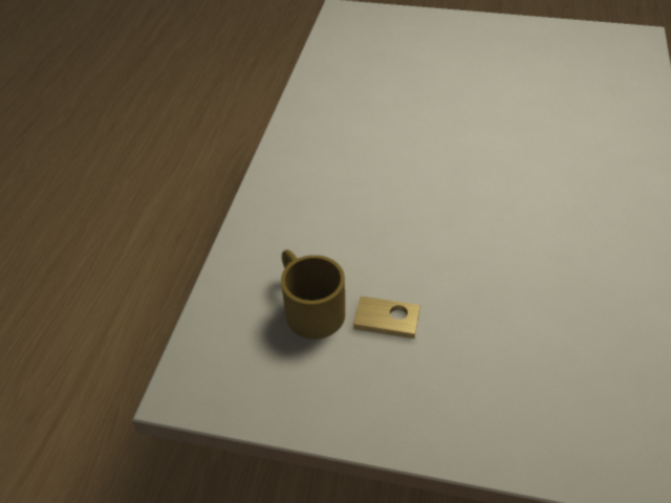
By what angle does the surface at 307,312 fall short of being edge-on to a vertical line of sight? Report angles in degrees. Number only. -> 0
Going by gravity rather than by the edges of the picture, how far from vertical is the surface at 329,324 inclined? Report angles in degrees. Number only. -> 1
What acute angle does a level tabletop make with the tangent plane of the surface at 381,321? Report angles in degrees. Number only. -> 0
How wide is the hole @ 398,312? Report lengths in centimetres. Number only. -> 2.1
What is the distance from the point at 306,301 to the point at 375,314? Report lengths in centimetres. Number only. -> 9.7
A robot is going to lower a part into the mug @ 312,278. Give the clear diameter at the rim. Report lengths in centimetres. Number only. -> 6.2
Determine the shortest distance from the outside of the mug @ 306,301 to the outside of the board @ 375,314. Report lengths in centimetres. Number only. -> 1.2
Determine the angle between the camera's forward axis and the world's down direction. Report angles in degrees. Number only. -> 42
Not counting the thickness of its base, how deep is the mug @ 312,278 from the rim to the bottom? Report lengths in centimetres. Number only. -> 6.3
